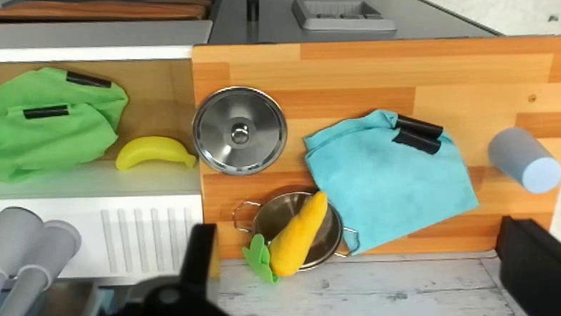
real distance the spot at pixel (132, 133) to the spot at pixel (360, 210) ... 309 mm.
real distance the spot at pixel (40, 167) to the spot at pixel (211, 120) ... 238 mm.
real distance the spot at pixel (120, 190) to the spot at pixel (235, 161) ... 147 mm.
the spot at pixel (211, 120) distance to camera ... 564 mm.
the spot at pixel (40, 167) distance from viewpoint ... 641 mm.
farther one between the spot at pixel (132, 133) and the spot at pixel (360, 210) ... The spot at pixel (132, 133).
